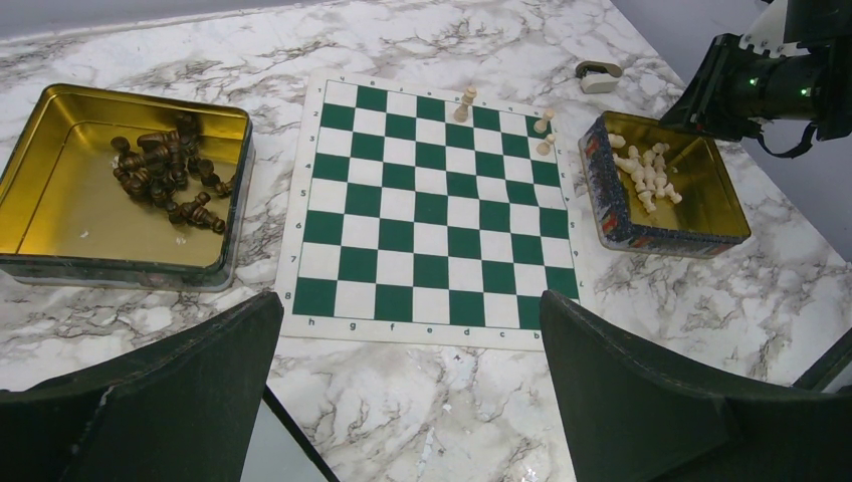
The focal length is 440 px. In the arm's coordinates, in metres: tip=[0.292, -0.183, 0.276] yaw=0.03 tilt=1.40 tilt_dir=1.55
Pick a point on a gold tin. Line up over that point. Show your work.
Gold tin: pixel (86, 238)
Where the gripper would land: (350, 416)
Gap right in the image: about -0.241 m
Gap up in the image: about 0.139 m
Image right, in the arm's axes = (cos(yaw), sin(yaw)) = (cos(0.03), sin(0.03)) = (1.000, 0.030)
Image up, in the arm's axes = (-sin(yaw), cos(yaw)) = (-0.030, 1.000)
Move = gap right * image right + gap up * image up = -0.241 * (1.000, 0.030) + 0.139 * (-0.030, 1.000) = (-0.245, 0.132) m
New position = tip + move = (0.292, -0.183) + (-0.245, 0.132) = (0.047, -0.051) m
Length of the move = sqrt((-0.245)^2 + 0.132^2) = 0.278 m
Lined up before the move (within 0.02 m)? 0.278 >= 0.02, so no
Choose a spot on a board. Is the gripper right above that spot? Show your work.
Board: pixel (427, 245)
Where the gripper would land: (350, 416)
Gap right in the image: about 0.067 m
Gap up in the image: about 0.171 m
Image right, in the arm's axes = (cos(yaw), sin(yaw)) = (cos(0.03), sin(0.03)) = (1.000, 0.030)
Image up, in the arm's axes = (-sin(yaw), cos(yaw)) = (-0.030, 1.000)
Move = gap right * image right + gap up * image up = 0.067 * (1.000, 0.030) + 0.171 * (-0.030, 1.000) = (0.062, 0.173) m
New position = tip + move = (0.292, -0.183) + (0.062, 0.173) = (0.354, -0.010) m
Length of the move = sqrt(0.062^2 + 0.173^2) = 0.184 m
Lined up (within 0.02 m)? 0.184 >= 0.02, so no
